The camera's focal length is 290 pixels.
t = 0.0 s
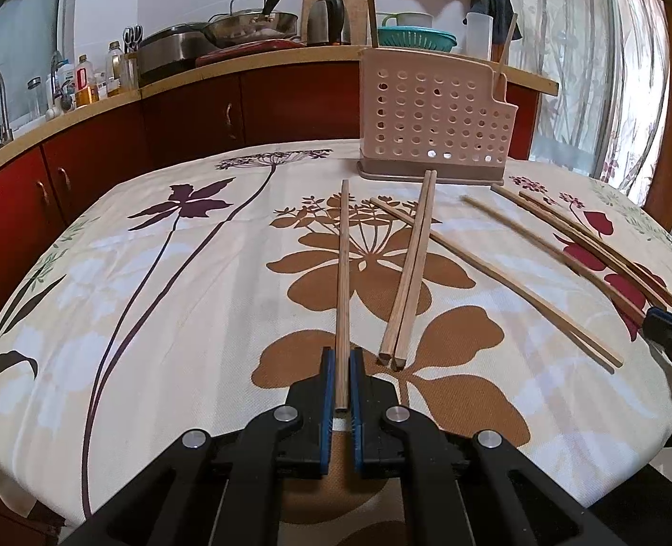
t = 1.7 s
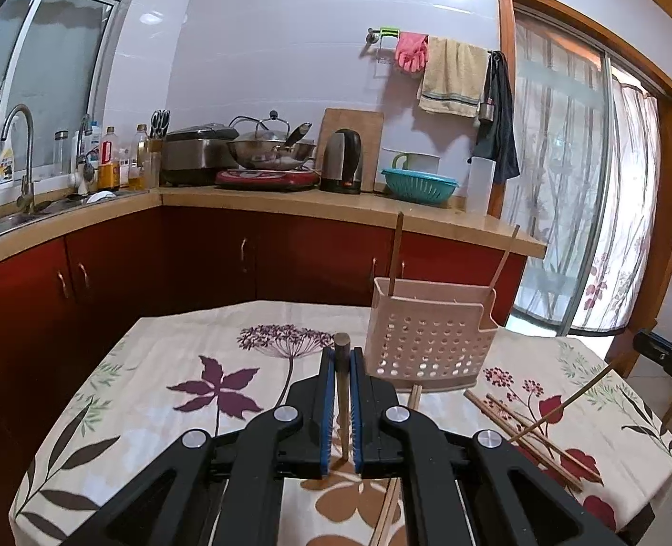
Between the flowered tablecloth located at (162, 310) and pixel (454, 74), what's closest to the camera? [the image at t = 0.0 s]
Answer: flowered tablecloth located at (162, 310)
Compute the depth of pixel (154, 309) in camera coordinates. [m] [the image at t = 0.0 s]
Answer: 0.159
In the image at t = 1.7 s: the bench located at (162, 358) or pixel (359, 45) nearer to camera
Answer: bench located at (162, 358)
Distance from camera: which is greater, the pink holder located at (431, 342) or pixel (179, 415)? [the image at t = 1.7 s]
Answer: pink holder located at (431, 342)
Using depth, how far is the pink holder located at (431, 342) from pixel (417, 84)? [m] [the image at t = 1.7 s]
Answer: 1.146
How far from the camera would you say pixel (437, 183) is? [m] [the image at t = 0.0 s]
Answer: 0.303
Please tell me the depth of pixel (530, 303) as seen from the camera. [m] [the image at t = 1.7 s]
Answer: 1.386
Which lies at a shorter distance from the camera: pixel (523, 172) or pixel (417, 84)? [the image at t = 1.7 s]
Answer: pixel (417, 84)
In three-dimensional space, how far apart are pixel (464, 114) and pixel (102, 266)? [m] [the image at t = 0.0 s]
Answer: 0.383
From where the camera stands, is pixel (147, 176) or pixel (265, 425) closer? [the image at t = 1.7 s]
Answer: pixel (265, 425)
